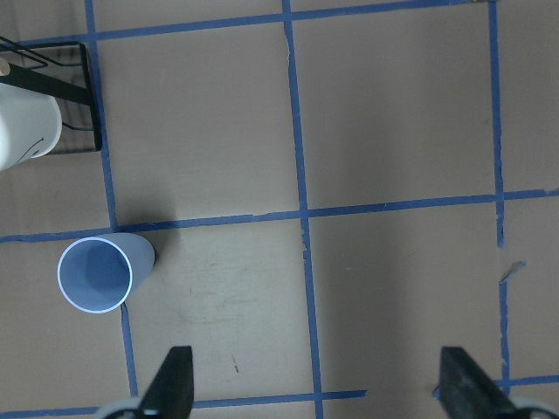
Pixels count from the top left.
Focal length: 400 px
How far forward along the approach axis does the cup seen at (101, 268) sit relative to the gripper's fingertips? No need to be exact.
The remaining forward travel before the fingers are even with the cup seen at (101, 268) is 0.33 m.
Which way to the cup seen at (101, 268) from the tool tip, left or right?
The lateral correction needed for the cup seen at (101, 268) is to the left.
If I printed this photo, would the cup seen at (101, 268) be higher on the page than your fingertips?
Yes.
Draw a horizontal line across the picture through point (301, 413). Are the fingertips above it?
Yes.
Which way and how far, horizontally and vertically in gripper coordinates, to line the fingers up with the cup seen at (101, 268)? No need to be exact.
Aligning the claw with the cup seen at (101, 268) in the gripper frame takes 0.23 m left and 0.05 m down.
